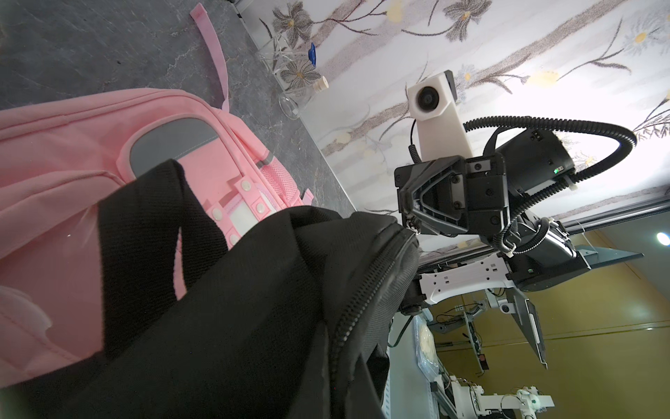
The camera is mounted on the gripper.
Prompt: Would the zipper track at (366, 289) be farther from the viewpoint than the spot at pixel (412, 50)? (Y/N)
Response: N

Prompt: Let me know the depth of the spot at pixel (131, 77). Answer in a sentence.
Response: From the viewpoint of this photo, the spot at pixel (131, 77) is 27cm away.

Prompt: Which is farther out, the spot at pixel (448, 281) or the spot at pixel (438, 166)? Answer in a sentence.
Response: Comparing the spot at pixel (438, 166) and the spot at pixel (448, 281), the more distant object is the spot at pixel (448, 281).

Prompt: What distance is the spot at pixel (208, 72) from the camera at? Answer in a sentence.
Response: Measured from the camera, the spot at pixel (208, 72) is 38cm away.

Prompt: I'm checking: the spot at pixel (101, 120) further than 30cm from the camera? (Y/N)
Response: N

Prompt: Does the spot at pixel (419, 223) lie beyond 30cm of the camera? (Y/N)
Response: N

